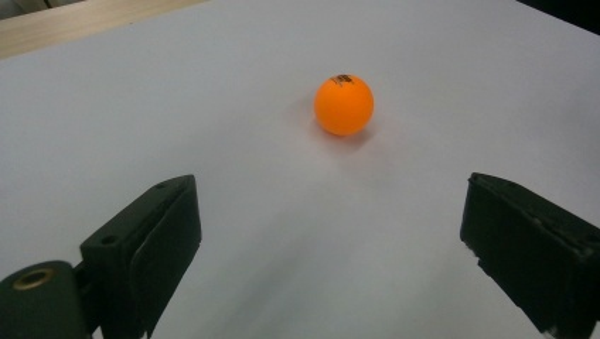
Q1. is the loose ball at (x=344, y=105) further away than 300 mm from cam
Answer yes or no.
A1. No.

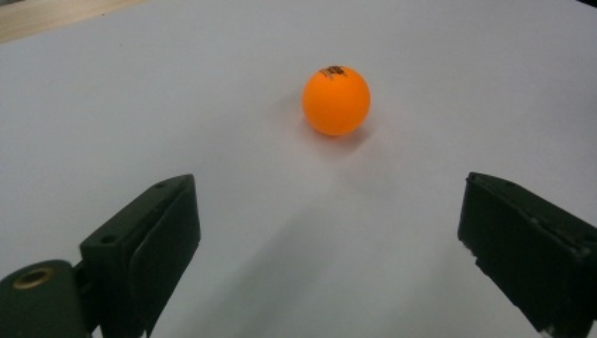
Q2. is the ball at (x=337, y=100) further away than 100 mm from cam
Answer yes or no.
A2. Yes.

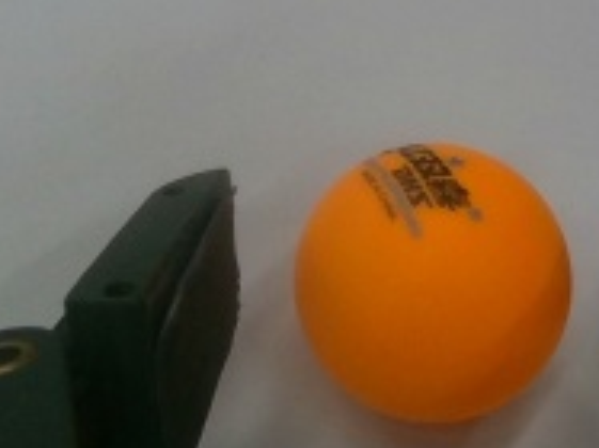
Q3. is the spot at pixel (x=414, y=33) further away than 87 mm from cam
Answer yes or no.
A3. Yes.

